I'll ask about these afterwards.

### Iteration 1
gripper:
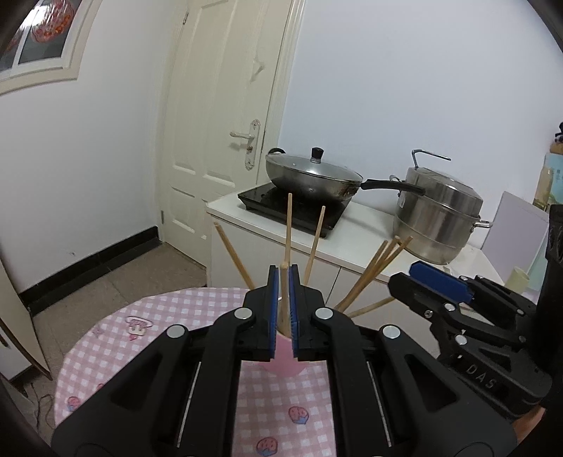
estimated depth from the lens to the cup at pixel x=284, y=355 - 0.231 m
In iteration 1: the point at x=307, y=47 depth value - 0.759 m

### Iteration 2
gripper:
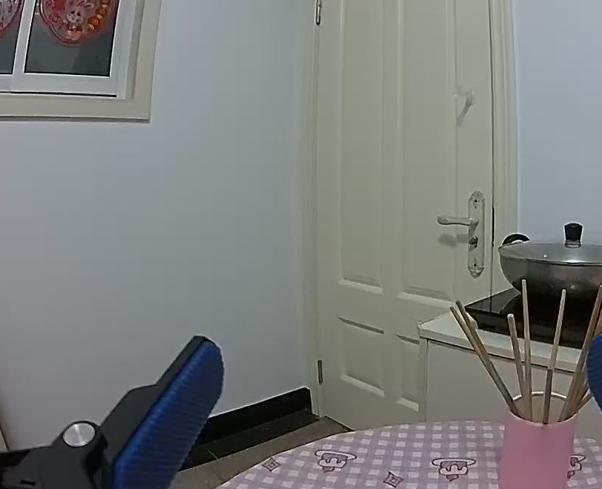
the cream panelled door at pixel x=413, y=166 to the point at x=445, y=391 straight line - 0.851 m
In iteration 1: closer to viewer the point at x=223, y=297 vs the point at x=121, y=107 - The point at x=223, y=297

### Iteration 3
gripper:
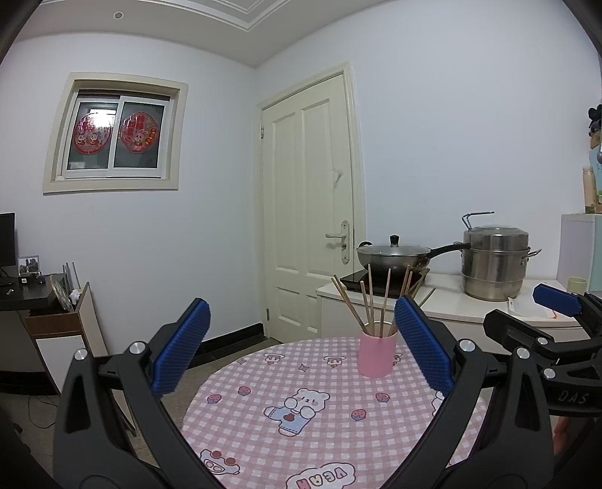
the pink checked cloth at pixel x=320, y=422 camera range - 0.297 m
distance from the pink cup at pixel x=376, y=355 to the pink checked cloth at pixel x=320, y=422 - 0.180 m
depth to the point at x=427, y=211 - 1.018 m
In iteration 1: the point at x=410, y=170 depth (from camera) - 0.557 m
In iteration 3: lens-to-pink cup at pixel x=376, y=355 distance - 0.410 m
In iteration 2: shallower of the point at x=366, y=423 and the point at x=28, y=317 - The point at x=28, y=317
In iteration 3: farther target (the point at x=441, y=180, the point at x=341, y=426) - The point at x=441, y=180
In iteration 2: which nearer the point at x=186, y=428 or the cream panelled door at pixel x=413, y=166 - The point at x=186, y=428
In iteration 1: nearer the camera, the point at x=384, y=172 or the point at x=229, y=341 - The point at x=229, y=341
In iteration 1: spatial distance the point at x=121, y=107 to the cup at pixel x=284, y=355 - 1.554 m
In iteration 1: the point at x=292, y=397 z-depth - 0.226 m
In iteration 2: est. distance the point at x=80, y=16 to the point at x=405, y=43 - 1.218 m
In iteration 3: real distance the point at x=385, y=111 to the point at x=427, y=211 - 0.595 m
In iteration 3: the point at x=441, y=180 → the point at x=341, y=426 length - 1.067 m
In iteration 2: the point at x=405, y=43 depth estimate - 1.443 m
